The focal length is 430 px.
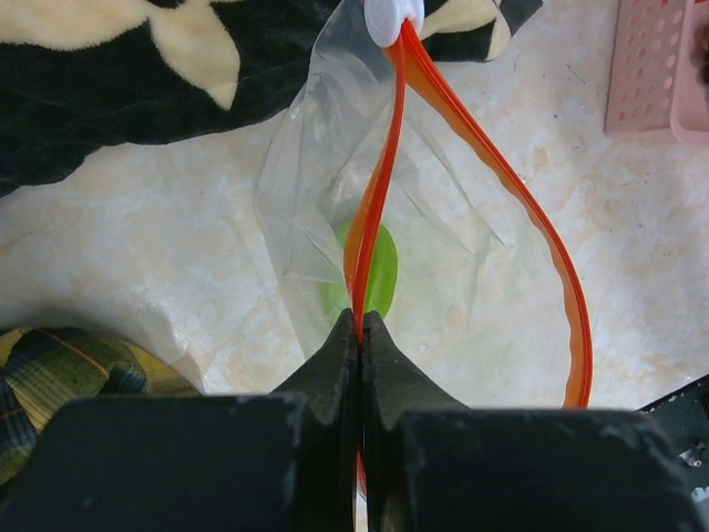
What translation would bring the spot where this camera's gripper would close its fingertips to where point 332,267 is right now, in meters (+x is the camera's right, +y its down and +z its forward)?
(-0.023, -0.018, 0.207)

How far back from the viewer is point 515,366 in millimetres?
410

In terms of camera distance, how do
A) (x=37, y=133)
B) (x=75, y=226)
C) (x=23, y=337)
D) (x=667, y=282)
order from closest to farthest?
(x=37, y=133) → (x=23, y=337) → (x=75, y=226) → (x=667, y=282)

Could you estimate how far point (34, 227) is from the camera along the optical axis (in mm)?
335

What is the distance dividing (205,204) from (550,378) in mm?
354

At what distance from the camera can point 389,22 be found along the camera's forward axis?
0.116 m

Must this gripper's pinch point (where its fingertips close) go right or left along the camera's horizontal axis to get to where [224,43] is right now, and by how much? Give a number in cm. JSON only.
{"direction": "left", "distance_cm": 7.5}

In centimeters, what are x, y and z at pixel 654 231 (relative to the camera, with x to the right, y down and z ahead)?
(27.9, -3.4, 40.6)

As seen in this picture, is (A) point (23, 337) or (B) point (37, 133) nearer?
(B) point (37, 133)

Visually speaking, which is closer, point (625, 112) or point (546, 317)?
point (625, 112)

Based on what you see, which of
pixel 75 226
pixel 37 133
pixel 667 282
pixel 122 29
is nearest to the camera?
pixel 122 29

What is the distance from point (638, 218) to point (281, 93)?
34.2cm

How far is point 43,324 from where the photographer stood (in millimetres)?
348

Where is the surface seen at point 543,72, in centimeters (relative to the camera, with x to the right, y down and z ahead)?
(15.7, -16.6, 36.8)

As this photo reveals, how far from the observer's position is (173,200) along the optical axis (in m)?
0.345

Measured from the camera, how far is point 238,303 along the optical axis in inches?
14.41

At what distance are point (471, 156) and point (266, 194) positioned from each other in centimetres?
17.7

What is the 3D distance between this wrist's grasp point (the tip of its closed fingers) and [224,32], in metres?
0.179

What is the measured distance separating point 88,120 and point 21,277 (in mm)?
167

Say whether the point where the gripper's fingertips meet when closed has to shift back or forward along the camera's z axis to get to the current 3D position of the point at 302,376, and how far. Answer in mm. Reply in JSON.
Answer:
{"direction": "back", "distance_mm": 59}

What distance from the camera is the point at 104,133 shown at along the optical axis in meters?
0.268

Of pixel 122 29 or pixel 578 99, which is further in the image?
pixel 578 99

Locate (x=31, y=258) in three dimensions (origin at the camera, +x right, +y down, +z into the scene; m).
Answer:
(-0.260, -0.006, 0.338)

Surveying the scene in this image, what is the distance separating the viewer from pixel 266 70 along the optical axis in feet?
0.869

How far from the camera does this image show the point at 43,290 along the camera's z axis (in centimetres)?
34.3

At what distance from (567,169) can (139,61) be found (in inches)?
13.47

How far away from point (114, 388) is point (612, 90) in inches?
18.51
